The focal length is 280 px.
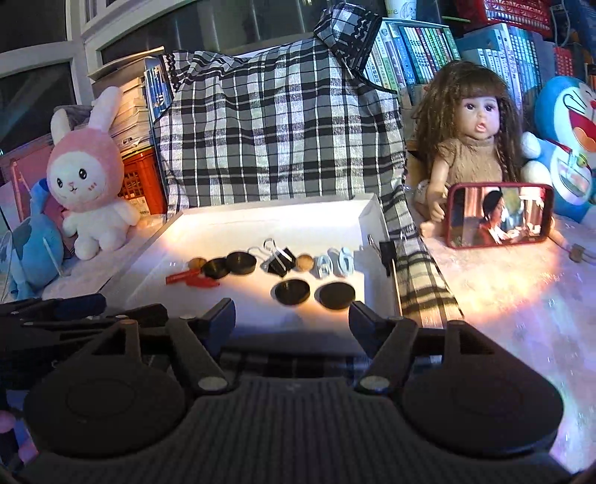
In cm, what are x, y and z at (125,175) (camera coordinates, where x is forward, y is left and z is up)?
(47.8, 34.3, 12.5)

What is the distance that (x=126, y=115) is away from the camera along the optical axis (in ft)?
1.338

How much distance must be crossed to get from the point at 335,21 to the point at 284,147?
0.686ft

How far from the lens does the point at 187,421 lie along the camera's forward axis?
4.2cm

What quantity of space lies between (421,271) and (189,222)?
0.341m

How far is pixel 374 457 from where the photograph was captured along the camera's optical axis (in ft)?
0.113

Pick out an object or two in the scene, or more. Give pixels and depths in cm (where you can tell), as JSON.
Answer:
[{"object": "doll", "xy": [474, 149], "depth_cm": 30.5}, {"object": "blue cat plush", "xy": [570, 149]}, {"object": "black binder clip", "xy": [282, 259], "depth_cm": 29.9}, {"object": "red-cased phone", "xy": [500, 216], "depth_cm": 26.7}, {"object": "brown ball", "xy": [304, 261], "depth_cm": 28.6}, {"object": "white tray", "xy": [261, 228], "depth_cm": 38.5}]

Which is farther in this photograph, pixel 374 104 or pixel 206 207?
pixel 206 207

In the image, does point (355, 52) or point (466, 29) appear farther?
point (466, 29)

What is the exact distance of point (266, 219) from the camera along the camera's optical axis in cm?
40.0

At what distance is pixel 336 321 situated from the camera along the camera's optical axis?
227mm

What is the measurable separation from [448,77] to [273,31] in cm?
52.3

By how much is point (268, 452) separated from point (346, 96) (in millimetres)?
407

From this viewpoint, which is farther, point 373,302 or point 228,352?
point 373,302

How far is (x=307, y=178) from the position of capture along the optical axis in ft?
1.275

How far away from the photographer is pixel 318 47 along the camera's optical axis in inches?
13.44

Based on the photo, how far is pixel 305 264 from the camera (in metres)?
0.284

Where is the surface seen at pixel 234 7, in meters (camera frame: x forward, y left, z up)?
(0.549, 0.164, 0.624)
